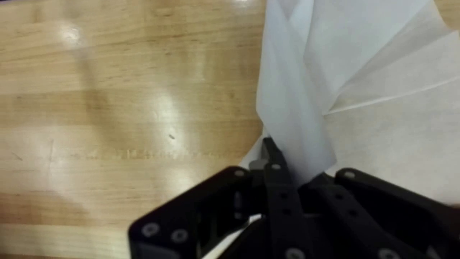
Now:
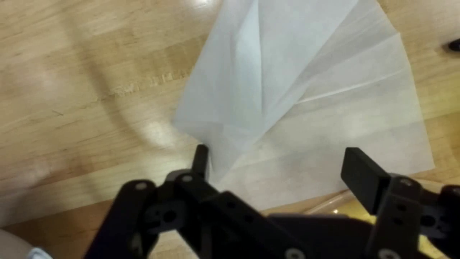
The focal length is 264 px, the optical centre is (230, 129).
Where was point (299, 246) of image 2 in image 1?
on the gripper
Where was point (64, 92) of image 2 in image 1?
[28, 138]
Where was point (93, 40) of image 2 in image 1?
[67, 94]
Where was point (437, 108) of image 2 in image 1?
out of view
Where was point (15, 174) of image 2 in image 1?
out of view
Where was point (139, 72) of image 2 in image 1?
[105, 139]
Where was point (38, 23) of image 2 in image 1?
[15, 61]
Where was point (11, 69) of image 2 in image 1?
out of view
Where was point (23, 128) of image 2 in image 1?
out of view
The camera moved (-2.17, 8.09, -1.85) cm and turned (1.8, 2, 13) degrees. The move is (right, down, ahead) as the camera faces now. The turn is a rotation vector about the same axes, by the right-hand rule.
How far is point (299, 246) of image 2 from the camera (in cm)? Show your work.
Match in image 1: it moves with the camera, so can't triangulate
Depth by eye ≈ 7.4 cm
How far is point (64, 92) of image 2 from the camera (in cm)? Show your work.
Match in image 1: (28, 138)
Lens distortion: small
Corrected for the turn = (28, 138) rotated by (-1.8, -2, -13) degrees = (21, 194)
Disparity in y = 194 - 92 = 102 px
Pixels from centre = 194 - 129 = 65 px
Depth = (focal length * move down - pixels from centre * move ahead) / disparity = (264 * 8.09 - 65 * (-1.85)) / 102 = (2135.76 - (-120.25)) / 102 = 2256.01 / 102 = 22.1 cm
